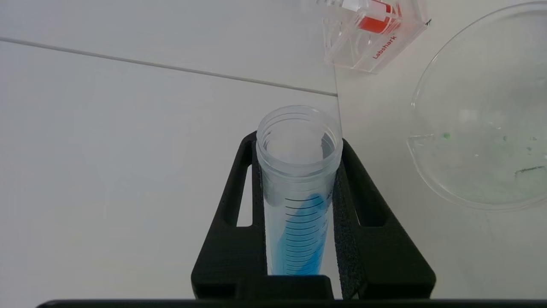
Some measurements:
Prompt: how far away is the point at (152, 16) from the camera in this shot
Answer in a sentence.
Response: The camera is separated from the point at (152, 16) by 15.4 inches.

Prompt: Is it the point at (75, 137) or the point at (252, 26) that's closer to the camera? Answer in a sentence.
Response: Between the point at (75, 137) and the point at (252, 26), the one closer to the camera is the point at (75, 137).

Prompt: I'm wondering how far the point at (374, 60) is from the point at (334, 26). Answer in a sentence.
Response: Taking depth into account, the point at (334, 26) and the point at (374, 60) are 2.5 inches apart.

Prompt: Checking: how far is the point at (222, 102) from my camera right now? Answer in a sentence.
Response: Relative to the camera, the point at (222, 102) sits at a depth of 15.2 inches.

Prompt: Does the point at (334, 26) or the point at (439, 290) sit farther from the camera? Answer in a sentence.
Response: Looking at the point at (334, 26) and the point at (439, 290), the one further back is the point at (334, 26).

Prompt: Give me the range from the camera to the point at (374, 60). Answer in a sentence.
Response: Relative to the camera, the point at (374, 60) sits at a depth of 13.1 inches.

